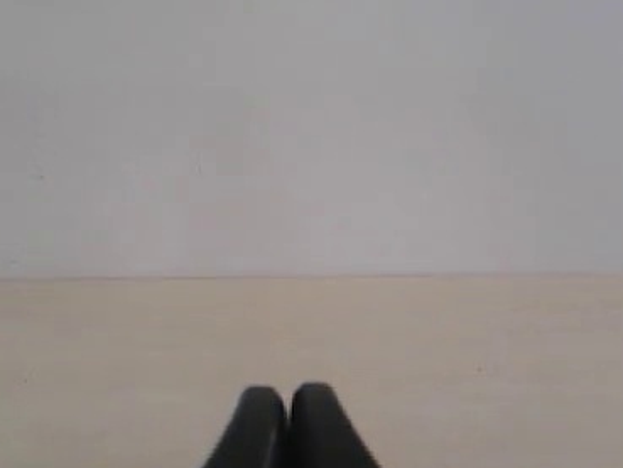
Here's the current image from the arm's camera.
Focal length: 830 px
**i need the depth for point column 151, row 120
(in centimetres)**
Around 64.4 cm.

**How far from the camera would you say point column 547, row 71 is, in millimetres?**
Around 655 mm.

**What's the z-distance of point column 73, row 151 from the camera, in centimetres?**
Around 64.9 cm.

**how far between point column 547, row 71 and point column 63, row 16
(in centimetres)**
Around 37.1 cm.

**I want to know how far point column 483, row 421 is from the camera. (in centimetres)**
Around 52.5 cm.

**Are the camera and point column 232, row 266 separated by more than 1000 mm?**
No.

